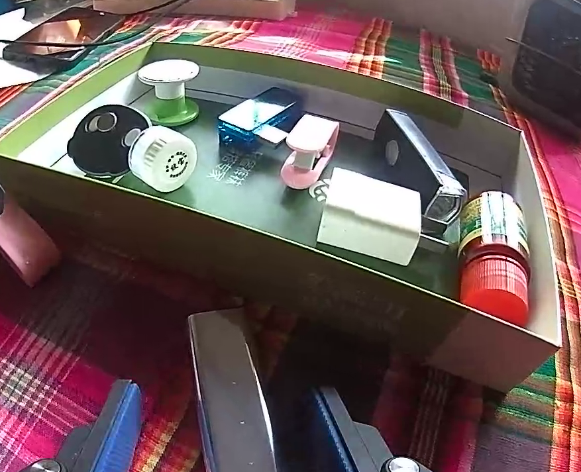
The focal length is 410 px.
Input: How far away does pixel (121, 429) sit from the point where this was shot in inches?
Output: 3.4 inches
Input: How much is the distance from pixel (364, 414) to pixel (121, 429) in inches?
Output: 3.0 inches
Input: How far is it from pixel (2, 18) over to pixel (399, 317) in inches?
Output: 17.3 inches
